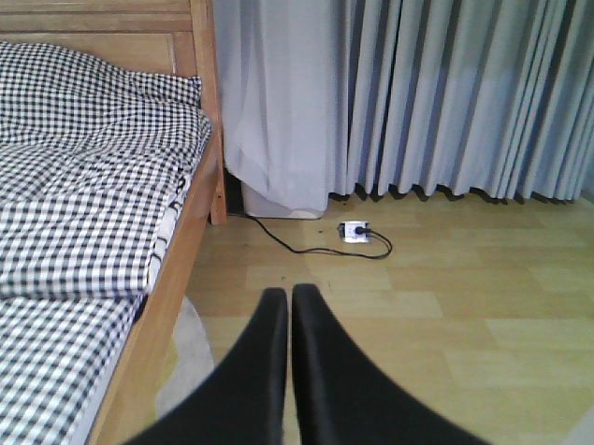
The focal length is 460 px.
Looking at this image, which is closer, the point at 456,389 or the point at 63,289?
the point at 63,289

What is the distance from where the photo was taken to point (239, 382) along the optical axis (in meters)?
0.076

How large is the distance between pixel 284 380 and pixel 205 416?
2.9 cm

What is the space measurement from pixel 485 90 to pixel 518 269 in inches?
27.12

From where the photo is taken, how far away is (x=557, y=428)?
3.745 ft

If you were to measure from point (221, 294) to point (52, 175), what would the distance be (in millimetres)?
685

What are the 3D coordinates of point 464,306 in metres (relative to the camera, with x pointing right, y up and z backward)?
(0.528, -0.264, -1.496)

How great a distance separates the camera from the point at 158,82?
1.502 m

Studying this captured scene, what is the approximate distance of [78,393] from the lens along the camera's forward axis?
2.101ft

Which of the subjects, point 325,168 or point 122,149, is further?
point 325,168

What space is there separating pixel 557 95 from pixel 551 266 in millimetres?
661

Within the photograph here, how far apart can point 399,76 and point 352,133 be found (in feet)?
0.923

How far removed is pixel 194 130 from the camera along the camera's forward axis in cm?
134.5

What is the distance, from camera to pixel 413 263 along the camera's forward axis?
5.495 feet

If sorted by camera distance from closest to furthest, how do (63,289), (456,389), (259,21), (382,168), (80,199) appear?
1. (63,289)
2. (80,199)
3. (456,389)
4. (259,21)
5. (382,168)

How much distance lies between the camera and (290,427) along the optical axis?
1122 millimetres

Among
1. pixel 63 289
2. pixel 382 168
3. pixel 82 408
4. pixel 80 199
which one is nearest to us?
pixel 82 408

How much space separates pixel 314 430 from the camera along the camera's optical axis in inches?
2.91

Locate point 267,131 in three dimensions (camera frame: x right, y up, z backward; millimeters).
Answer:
(-109, 332, -1670)

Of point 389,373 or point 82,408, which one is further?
point 389,373

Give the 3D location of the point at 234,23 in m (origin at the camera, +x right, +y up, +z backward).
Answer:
(-0.218, 0.692, -1.586)

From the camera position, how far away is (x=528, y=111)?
182.1 cm

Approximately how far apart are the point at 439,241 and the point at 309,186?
0.540 meters
